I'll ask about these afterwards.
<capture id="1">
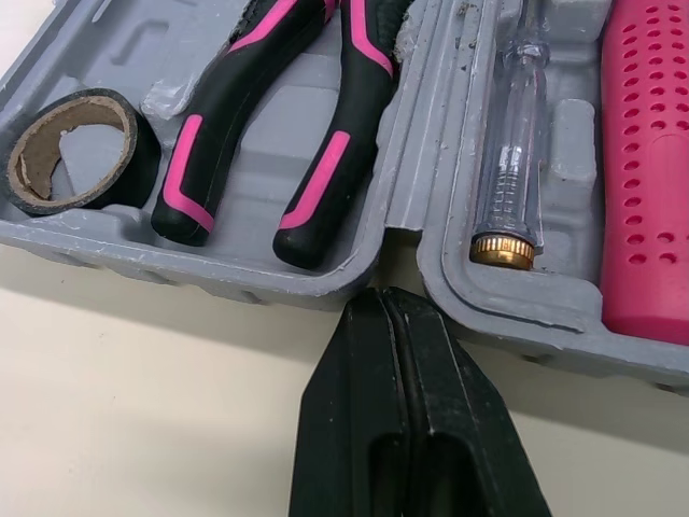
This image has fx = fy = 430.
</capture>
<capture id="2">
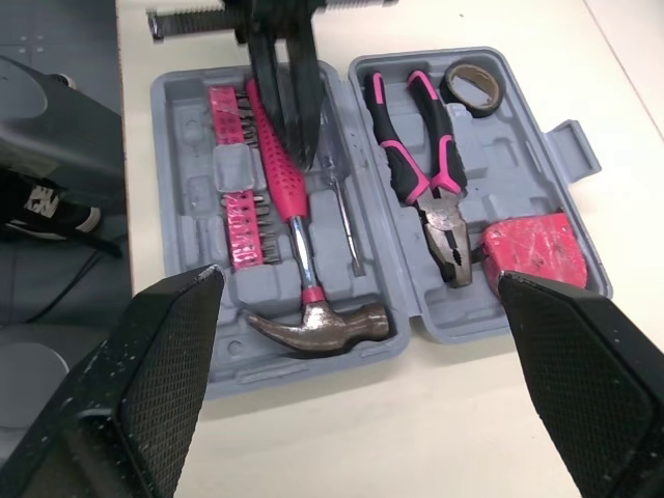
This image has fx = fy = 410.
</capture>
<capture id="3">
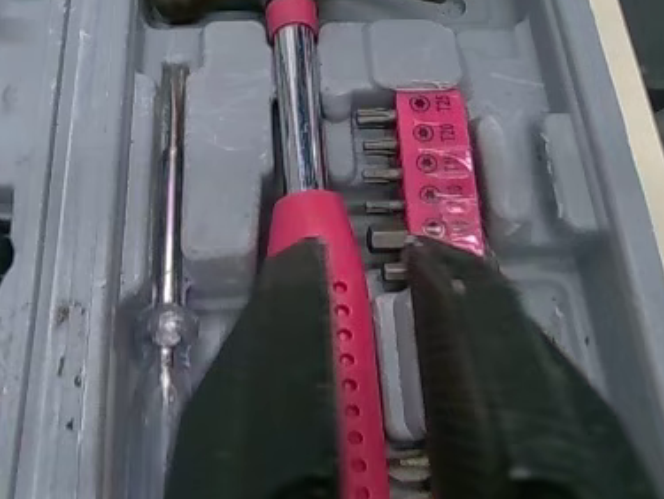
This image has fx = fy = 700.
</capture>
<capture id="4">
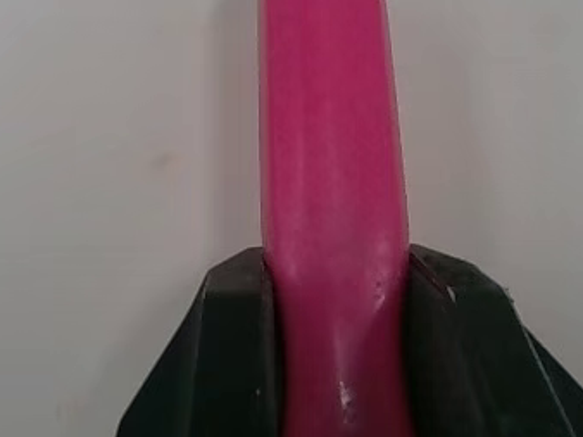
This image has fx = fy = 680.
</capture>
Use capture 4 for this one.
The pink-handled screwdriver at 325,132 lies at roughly 9.4 cm from the camera.
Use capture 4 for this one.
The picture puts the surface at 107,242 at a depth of 10.5 cm.
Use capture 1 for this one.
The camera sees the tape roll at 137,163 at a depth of 11.3 cm.
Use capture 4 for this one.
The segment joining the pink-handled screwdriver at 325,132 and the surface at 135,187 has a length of 3.4 cm.
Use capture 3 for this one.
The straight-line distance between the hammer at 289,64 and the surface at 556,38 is 6.8 cm.
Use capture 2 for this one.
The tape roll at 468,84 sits 29.3 cm from the camera.
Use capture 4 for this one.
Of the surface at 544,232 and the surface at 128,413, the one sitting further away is the surface at 544,232.
